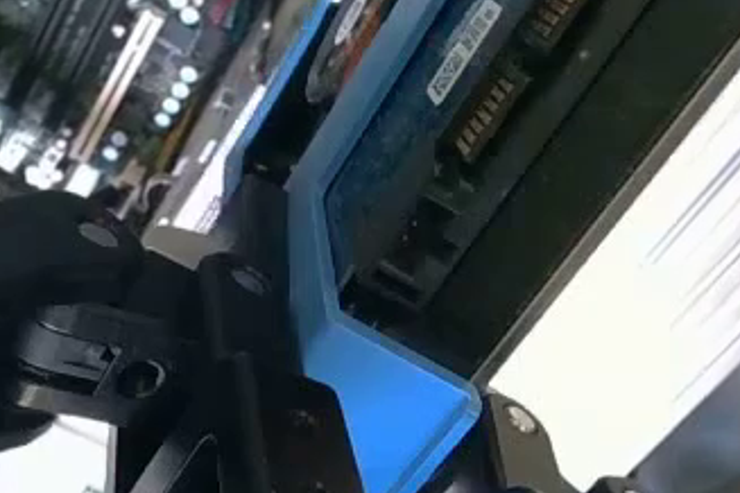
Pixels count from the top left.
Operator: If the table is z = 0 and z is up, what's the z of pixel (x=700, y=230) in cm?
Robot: around 0.0 cm
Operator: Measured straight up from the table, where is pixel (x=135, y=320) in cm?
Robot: around 36.4 cm
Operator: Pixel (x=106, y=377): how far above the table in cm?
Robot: around 36.7 cm
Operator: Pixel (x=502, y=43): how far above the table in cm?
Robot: around 33.5 cm
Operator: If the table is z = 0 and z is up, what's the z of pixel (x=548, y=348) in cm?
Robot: around 0.0 cm
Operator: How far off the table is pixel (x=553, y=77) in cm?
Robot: around 33.9 cm
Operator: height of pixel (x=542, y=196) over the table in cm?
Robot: around 34.3 cm
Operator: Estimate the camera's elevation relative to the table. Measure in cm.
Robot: around 45.1 cm
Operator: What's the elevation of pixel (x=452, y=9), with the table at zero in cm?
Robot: around 31.5 cm
